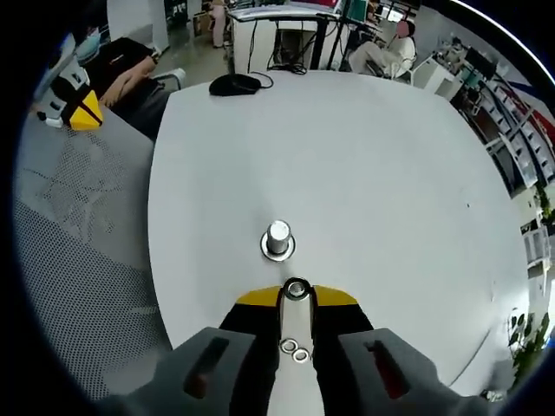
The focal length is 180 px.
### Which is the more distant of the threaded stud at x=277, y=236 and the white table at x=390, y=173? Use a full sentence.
Of the threaded stud at x=277, y=236 and the white table at x=390, y=173, the camera is farther from the white table.

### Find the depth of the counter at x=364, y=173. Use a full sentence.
Relative to the camera, the counter at x=364, y=173 sits at a depth of 26.5 centimetres.

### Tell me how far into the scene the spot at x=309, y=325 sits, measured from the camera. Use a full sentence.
The distance between the camera and the spot at x=309, y=325 comes out to 17.3 centimetres.

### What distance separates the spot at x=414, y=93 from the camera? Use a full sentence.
The distance from the camera to the spot at x=414, y=93 is 48.0 centimetres.

